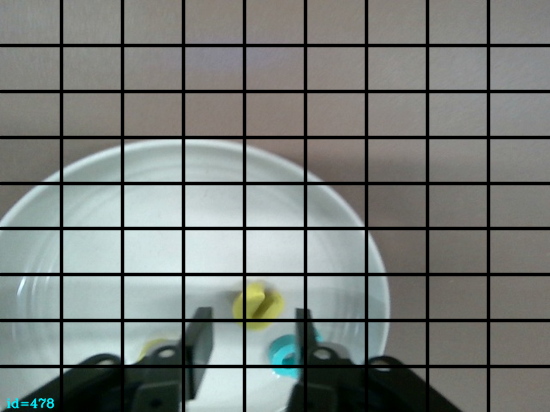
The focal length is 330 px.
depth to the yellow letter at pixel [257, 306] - 18.1 cm
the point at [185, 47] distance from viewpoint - 15.1 cm
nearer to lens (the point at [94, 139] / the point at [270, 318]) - The point at [94, 139]
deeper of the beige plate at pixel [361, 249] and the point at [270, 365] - The point at [270, 365]
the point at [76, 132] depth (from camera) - 15.5 cm
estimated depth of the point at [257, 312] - 18.3 cm
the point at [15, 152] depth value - 15.4 cm
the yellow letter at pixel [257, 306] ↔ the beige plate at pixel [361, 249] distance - 6.4 cm
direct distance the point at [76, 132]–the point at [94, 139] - 0.8 cm
